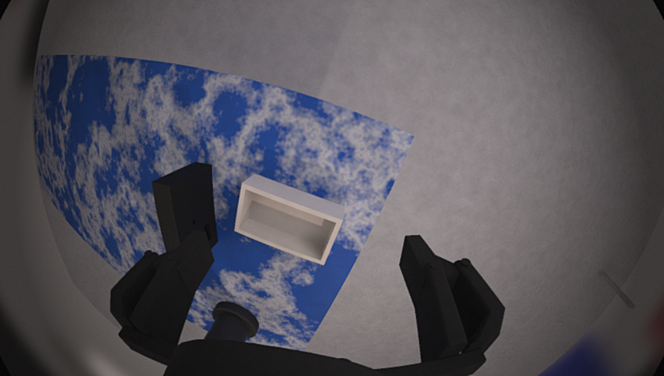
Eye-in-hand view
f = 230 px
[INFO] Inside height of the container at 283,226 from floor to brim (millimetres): 28
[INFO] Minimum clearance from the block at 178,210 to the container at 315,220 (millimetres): 47
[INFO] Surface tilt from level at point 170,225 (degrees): 0
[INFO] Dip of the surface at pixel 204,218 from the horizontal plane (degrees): 90
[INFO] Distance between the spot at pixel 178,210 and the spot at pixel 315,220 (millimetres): 152
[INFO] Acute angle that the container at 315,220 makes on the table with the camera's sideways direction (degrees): 19
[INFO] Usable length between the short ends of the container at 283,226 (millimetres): 99
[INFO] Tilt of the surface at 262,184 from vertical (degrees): 0
